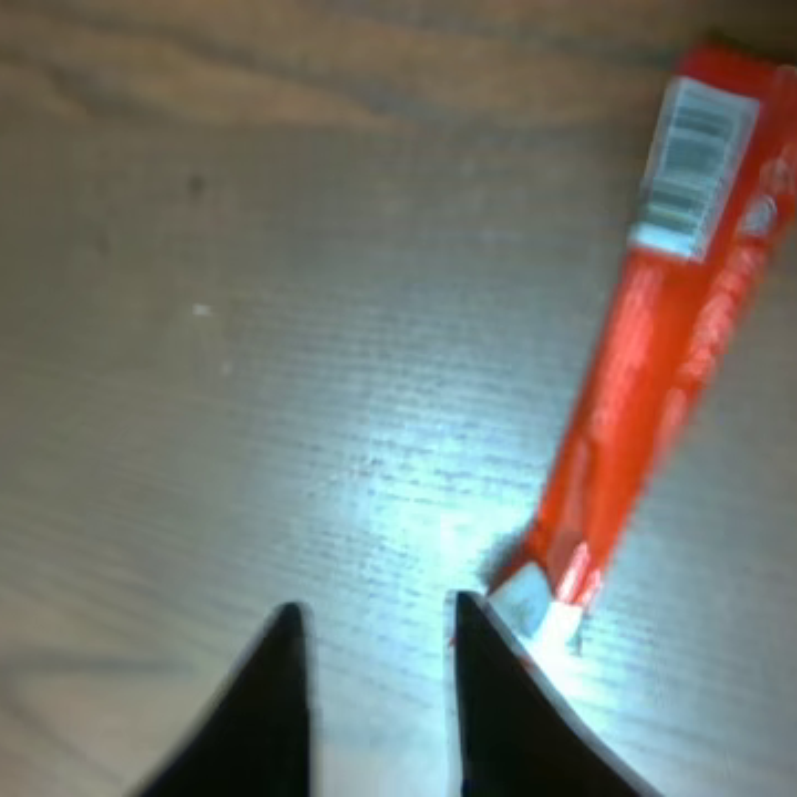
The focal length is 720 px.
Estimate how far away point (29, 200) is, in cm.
22.0
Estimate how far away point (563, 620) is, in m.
0.194
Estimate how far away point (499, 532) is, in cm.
19.4
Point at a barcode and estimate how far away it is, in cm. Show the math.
Pixel: (707, 118)
Edges: (651, 158), (731, 184)
Apparent size = √((731 - 651)² + (184 - 158)²) = 84 px
Actual size ≈ 1.7 cm
Distance = focal length × actual size / apparent size = 720 × 1.7 / 84 = 14.6 cm
